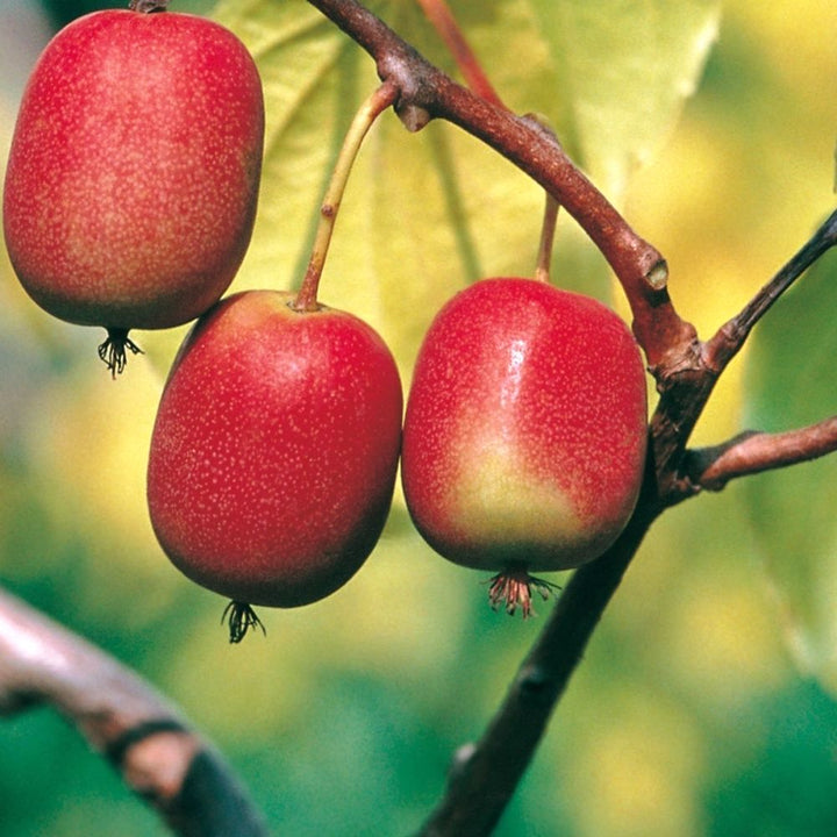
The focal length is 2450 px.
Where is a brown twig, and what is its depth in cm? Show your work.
Pixel: (535, 691)
Opposite edges: (451, 834), (653, 478)
Size in pixels = √((653 − 451)² + (834 − 478)²) = 409 px
Actual size ≈ 4.2 cm
Distance from the camera = focal length × actual size ÷ size in pixels = 2450 × 4.2 ÷ 409 = 25.2 cm
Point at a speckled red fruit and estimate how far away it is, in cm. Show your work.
Pixel: (276, 449)
Opposite edges: (250, 602), (292, 298)
Size in pixels = √((292 − 250)² + (602 − 298)²) = 307 px
Actual size ≈ 2.8 cm
Distance from the camera = focal length × actual size ÷ size in pixels = 2450 × 2.8 ÷ 307 = 22.3 cm
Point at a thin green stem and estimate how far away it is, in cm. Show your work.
Pixel: (340, 188)
Opposite edges: (298, 309), (386, 81)
Size in pixels = √((386 − 298)² + (309 − 81)²) = 244 px
Actual size ≈ 2.3 cm
Distance from the camera = focal length × actual size ÷ size in pixels = 2450 × 2.3 ÷ 244 = 23.1 cm
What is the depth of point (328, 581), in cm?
23.0
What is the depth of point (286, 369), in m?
0.226
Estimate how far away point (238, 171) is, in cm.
22.6
